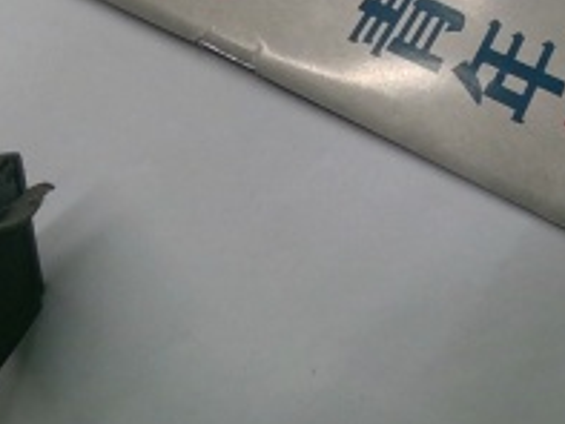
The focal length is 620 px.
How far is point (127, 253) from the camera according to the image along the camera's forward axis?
0.323 feet

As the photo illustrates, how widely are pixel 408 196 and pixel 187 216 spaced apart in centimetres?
3.6

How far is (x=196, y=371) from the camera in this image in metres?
0.092

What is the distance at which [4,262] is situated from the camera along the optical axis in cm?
7.7

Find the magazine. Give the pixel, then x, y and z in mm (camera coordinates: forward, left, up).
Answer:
[497,15], at (112, -40, 36)

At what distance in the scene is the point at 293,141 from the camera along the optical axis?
0.343ft

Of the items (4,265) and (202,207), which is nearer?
(4,265)

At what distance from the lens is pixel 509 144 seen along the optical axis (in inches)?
4.05

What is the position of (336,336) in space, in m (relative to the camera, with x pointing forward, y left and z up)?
(0.093, -0.008, -0.019)

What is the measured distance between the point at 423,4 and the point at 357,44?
0.015 m

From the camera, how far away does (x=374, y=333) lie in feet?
0.306

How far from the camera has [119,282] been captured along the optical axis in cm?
9.7

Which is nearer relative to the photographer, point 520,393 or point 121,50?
point 520,393

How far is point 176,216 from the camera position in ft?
0.330

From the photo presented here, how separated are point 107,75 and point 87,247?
0.032 meters

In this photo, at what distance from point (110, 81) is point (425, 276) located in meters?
0.063

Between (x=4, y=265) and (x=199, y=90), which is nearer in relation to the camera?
(x=4, y=265)

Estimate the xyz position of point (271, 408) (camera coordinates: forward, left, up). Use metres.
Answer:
(0.090, 0.002, -0.028)
